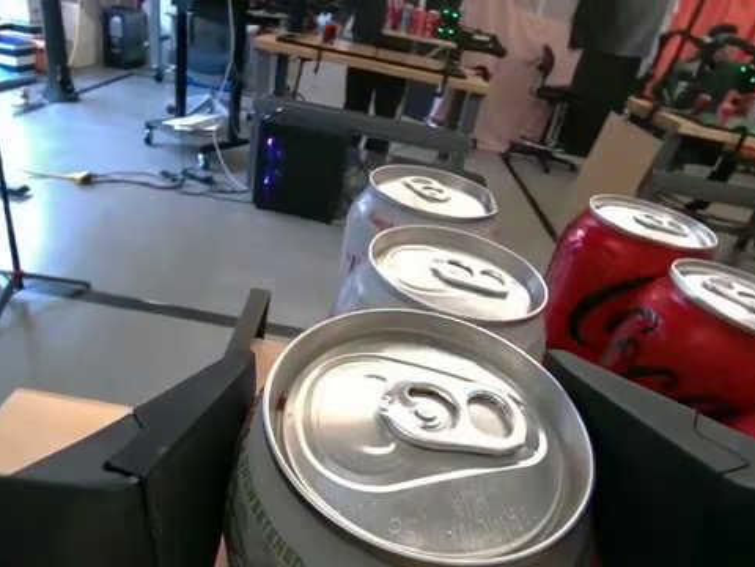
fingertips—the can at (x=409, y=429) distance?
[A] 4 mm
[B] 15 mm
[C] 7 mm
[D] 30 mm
D
